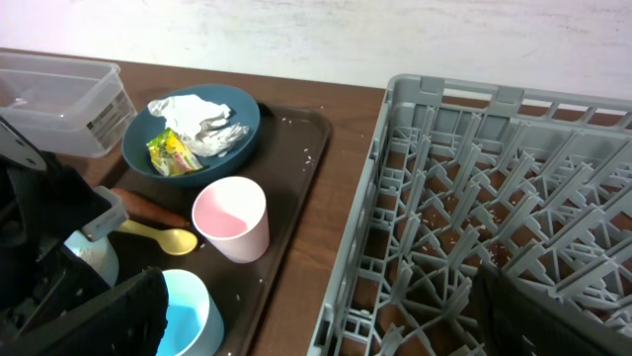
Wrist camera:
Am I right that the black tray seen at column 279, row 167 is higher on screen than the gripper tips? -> Yes
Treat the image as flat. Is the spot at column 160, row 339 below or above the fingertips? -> Below
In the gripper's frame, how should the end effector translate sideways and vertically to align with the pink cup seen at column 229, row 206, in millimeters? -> Left 97mm, down 113mm
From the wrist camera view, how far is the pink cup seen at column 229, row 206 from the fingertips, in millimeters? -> 289mm
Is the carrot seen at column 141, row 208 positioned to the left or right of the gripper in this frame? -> Left
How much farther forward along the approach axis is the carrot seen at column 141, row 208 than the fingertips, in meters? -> 0.286m
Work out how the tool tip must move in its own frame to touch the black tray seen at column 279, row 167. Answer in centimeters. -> Left 5.1cm, down 11.2cm, forward 36.0cm
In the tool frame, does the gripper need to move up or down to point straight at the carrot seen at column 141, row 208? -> Down
